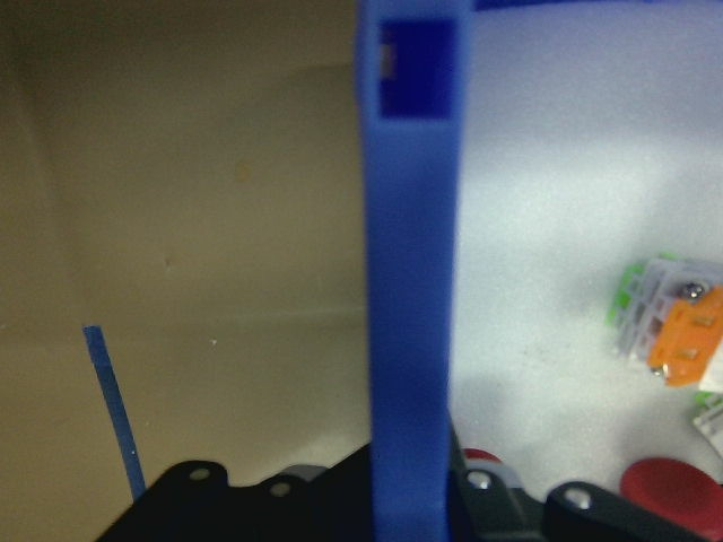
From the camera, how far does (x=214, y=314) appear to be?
260 mm

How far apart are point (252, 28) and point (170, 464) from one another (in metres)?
0.23

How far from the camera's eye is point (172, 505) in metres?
0.10

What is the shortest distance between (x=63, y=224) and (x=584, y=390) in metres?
0.26

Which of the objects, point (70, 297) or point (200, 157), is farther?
point (70, 297)

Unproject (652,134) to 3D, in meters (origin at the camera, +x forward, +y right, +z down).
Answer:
(0.207, 0.113, -0.054)

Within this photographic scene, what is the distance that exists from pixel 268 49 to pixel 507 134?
0.10 metres

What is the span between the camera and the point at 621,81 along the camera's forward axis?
203 millimetres

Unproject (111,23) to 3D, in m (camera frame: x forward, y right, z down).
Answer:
(0.218, -0.107, -0.104)

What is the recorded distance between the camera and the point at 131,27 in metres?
0.22

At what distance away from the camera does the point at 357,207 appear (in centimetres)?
23.8

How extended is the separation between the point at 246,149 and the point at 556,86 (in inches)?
5.19

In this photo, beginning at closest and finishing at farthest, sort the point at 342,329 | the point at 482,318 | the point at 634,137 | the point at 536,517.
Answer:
the point at 536,517
the point at 634,137
the point at 482,318
the point at 342,329

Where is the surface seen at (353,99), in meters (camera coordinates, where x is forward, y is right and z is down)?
(0.222, -0.006, -0.073)

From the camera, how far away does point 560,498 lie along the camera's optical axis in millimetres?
103

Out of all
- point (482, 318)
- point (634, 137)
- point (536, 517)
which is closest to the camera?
point (536, 517)

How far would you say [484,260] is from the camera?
0.737 ft

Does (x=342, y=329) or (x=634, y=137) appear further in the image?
(x=342, y=329)

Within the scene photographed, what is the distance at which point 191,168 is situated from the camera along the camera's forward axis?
237 millimetres

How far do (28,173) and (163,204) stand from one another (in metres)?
0.06

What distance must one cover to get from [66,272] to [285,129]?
0.13 m

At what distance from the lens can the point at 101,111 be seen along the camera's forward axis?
0.756 feet
